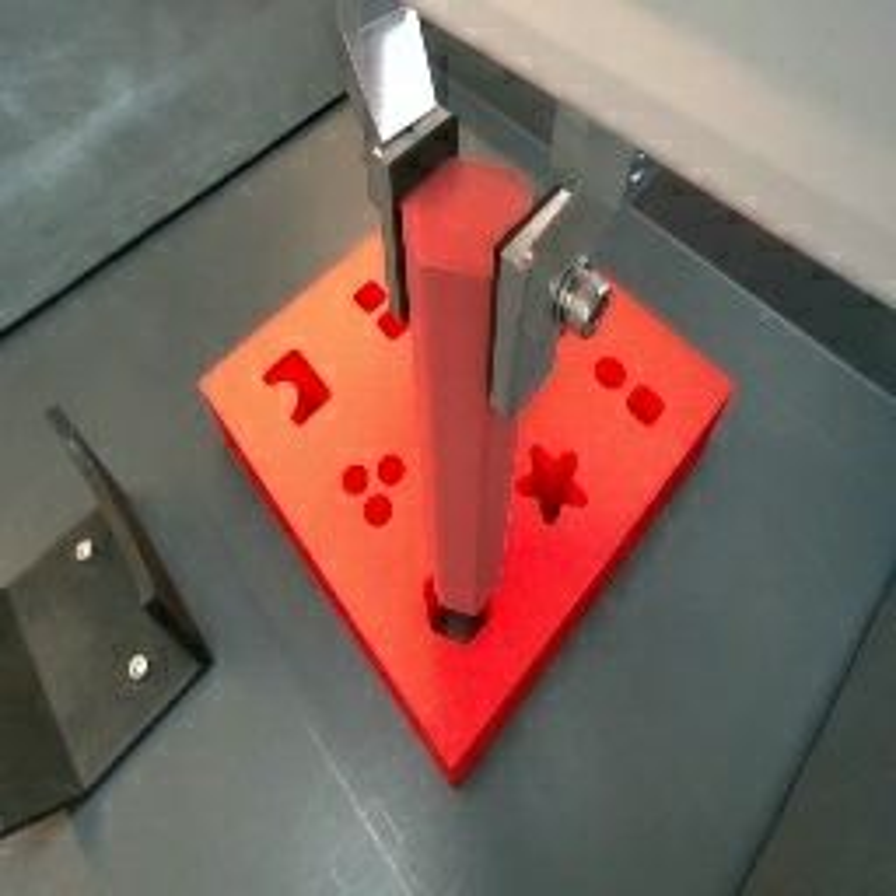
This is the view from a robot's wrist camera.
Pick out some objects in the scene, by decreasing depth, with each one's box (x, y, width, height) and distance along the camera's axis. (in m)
- red board with holes: [203, 238, 529, 546]; 0.356 m
- black metal bracket: [0, 410, 214, 426]; 0.314 m

